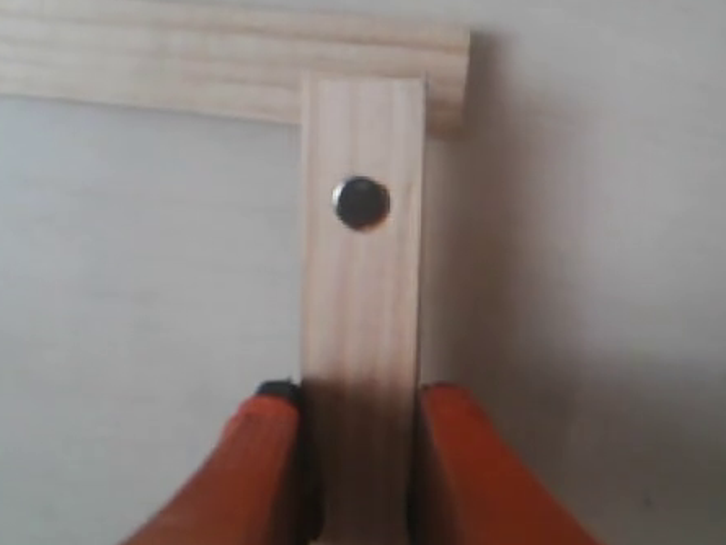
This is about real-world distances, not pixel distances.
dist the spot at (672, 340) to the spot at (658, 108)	4 centimeters
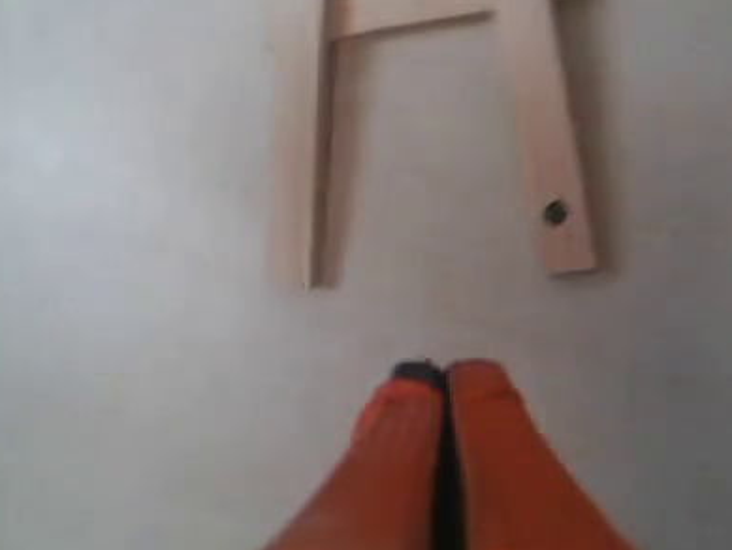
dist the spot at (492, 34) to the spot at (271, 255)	10 centimeters
